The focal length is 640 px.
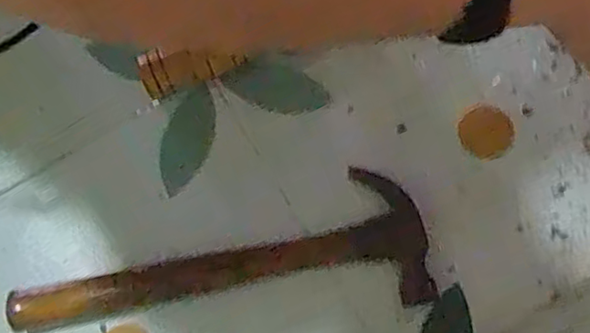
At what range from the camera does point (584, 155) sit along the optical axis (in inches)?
17.78

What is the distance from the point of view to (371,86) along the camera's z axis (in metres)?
0.479

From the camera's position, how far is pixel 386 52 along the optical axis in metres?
0.483

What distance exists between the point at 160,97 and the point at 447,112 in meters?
0.210

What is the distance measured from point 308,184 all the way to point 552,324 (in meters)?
0.194

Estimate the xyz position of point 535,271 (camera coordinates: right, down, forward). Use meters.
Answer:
(0.167, 0.073, 0.434)

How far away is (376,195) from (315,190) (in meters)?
0.044

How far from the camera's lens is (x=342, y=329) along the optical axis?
0.432 metres

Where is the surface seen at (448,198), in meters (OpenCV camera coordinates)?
(0.111, 0.023, 0.453)

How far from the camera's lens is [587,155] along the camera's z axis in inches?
17.79

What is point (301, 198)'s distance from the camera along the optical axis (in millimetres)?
457

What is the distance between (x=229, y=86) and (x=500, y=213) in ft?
0.709

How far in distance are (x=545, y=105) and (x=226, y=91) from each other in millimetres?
235

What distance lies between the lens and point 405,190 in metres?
0.454

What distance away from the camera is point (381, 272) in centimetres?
43.7

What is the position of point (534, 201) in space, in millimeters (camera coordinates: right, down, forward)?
(171, 25, 446)

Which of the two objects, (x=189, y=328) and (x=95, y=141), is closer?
(x=189, y=328)

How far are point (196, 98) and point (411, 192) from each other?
0.171 metres

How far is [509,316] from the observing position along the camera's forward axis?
0.427 metres
